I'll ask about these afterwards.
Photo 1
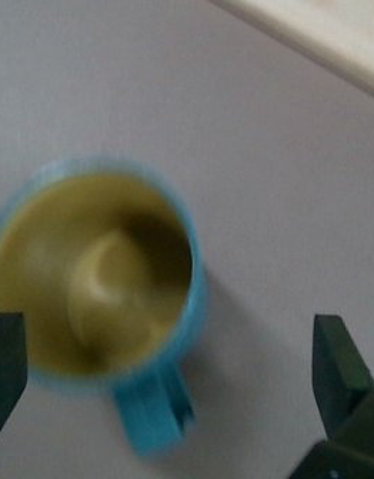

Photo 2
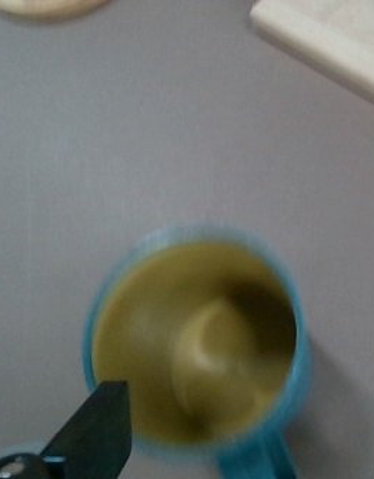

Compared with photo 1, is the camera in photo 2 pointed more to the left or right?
Left

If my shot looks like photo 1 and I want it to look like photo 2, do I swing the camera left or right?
Left

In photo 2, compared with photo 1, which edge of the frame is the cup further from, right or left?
Left

